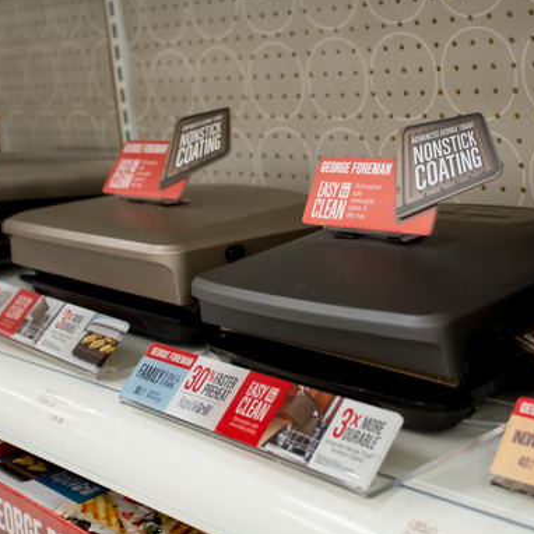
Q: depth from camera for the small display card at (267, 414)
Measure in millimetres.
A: 745 millimetres
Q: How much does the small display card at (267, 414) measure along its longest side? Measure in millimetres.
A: 197 millimetres
